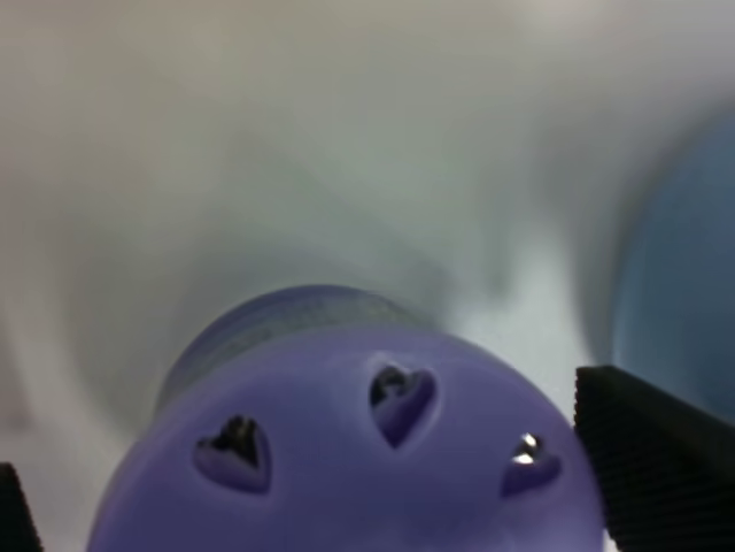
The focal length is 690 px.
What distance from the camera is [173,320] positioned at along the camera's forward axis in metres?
0.13

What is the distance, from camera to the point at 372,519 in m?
0.09

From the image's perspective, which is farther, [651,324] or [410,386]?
[651,324]

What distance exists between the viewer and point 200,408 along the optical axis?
8.4 centimetres

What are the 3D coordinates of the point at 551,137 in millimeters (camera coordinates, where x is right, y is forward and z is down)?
(37, 138, -28)

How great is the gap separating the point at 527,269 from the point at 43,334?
0.310 ft

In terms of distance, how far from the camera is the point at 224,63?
0.12 m

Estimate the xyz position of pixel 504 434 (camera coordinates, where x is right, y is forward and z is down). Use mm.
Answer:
(19, 93, 21)

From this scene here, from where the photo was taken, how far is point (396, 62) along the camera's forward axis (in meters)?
0.13

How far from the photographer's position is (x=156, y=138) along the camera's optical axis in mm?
125

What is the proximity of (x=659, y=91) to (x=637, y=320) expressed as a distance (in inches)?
1.83

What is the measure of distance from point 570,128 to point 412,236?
38 millimetres

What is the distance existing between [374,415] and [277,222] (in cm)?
5.4

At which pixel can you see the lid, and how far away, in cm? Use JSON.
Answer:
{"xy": [355, 449], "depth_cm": 8.8}

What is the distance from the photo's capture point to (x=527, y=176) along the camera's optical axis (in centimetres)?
13.8

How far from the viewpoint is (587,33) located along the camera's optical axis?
0.14m

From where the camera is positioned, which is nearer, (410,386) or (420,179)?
(410,386)
